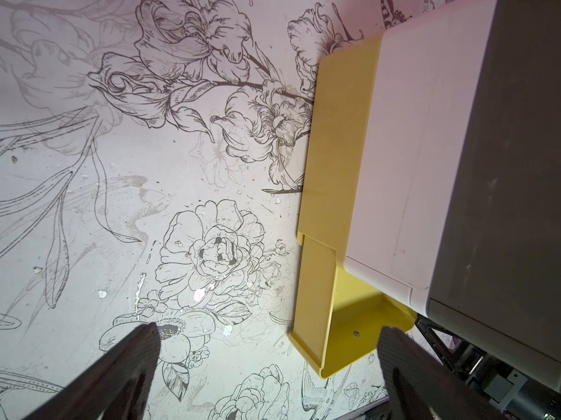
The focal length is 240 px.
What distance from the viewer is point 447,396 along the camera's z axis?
2.77 inches

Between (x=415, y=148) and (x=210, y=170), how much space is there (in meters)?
0.163

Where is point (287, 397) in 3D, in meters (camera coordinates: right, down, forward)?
(0.009, 0.247, 0.336)

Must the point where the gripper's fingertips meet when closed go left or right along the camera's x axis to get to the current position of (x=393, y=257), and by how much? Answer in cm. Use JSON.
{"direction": "right", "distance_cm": 8.8}

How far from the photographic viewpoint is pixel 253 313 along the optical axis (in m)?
0.270

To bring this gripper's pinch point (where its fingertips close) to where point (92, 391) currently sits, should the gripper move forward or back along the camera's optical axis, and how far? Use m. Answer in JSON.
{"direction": "back", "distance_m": 0.037}

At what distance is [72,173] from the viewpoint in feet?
0.519

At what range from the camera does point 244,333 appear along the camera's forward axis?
0.883ft

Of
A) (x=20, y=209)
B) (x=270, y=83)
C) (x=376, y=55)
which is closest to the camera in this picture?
(x=20, y=209)

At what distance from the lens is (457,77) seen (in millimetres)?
148

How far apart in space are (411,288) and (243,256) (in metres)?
0.152

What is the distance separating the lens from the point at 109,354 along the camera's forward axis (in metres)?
0.072

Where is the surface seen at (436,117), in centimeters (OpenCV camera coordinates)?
(10.1, -5.6, 15.7)

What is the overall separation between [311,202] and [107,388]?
0.216 m

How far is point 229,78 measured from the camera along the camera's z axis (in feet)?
0.668

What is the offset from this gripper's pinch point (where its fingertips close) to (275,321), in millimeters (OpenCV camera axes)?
(-3, 79, 196)

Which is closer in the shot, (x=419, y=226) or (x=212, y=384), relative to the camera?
(x=419, y=226)

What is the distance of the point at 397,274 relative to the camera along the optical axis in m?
0.178

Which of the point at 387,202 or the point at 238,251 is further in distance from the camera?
the point at 238,251

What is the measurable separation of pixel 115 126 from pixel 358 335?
352 millimetres

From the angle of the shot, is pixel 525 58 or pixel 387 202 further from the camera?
pixel 387 202

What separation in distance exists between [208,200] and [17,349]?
6.57 inches

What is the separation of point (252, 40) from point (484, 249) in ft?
0.738

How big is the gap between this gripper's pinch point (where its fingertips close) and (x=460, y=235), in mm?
127

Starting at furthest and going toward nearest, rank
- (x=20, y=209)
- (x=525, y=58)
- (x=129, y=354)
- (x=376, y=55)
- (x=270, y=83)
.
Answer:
1. (x=270, y=83)
2. (x=376, y=55)
3. (x=20, y=209)
4. (x=525, y=58)
5. (x=129, y=354)

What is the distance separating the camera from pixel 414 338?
421 millimetres

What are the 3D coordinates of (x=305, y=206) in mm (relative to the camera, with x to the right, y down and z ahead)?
(27, -4, 265)
